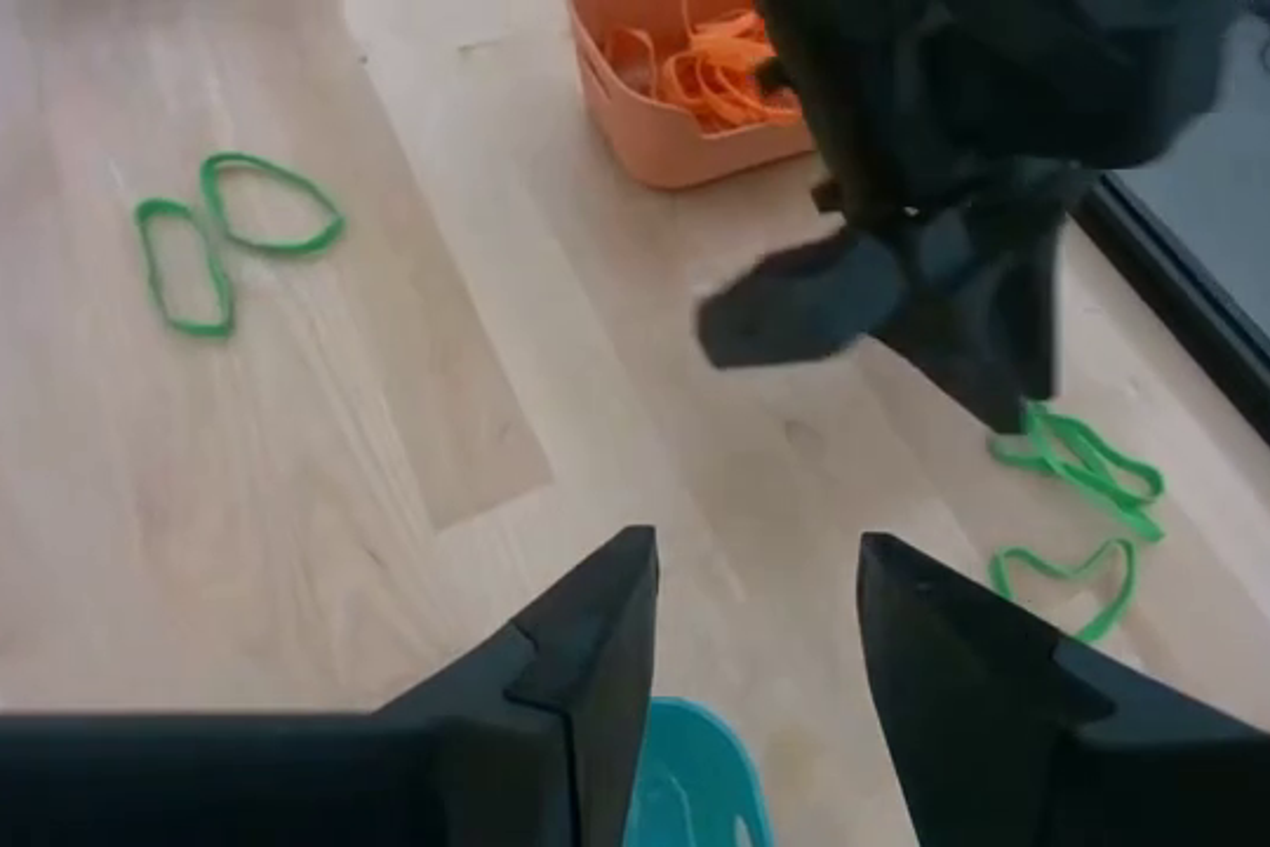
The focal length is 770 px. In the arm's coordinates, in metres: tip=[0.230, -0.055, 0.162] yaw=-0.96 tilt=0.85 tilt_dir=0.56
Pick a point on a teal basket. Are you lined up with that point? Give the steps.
Teal basket: pixel (697, 791)
Going straight down, the gripper lands at: (694, 721)
Gap right in the picture ~ 0.000 m
Gap up in the picture ~ -0.023 m
Picture right, in the arm's axes = (cos(yaw), sin(yaw)) = (cos(-0.96), sin(-0.96)) = (0.574, -0.819)
Picture up, in the arm's axes = (-sin(yaw), cos(yaw)) = (0.819, 0.574)
Move = gap right * picture right + gap up * picture up = 0.000 * (0.574, -0.819) + (-0.023) * (0.819, 0.574) = (-0.019, -0.013) m
Target = tip + move = (0.230, -0.055) + (-0.019, -0.013) = (0.211, -0.068) m
Distance to move = sqrt((-0.019)**2 + (-0.013)**2) = 0.023 m
Lined up (within 0.02 m)? 0.023 >= 0.02, so no
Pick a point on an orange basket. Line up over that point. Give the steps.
Orange basket: pixel (676, 156)
Going straight down, the gripper lands at: (694, 721)
Gap right in the picture ~ -0.012 m
Gap up in the picture ~ 0.234 m
Picture right, in the arm's axes = (cos(yaw), sin(yaw)) = (cos(-0.96), sin(-0.96)) = (0.574, -0.819)
Picture up, in the arm's axes = (-sin(yaw), cos(yaw)) = (0.819, 0.574)
Move = gap right * picture right + gap up * picture up = -0.012 * (0.574, -0.819) + 0.234 * (0.819, 0.574) = (0.185, 0.144) m
Target = tip + move = (0.230, -0.055) + (0.185, 0.144) = (0.415, 0.089) m
Distance to move = sqrt(0.185**2 + 0.144**2) = 0.234 m
Lined up before the move (within 0.02 m)? 0.234 >= 0.02, so no
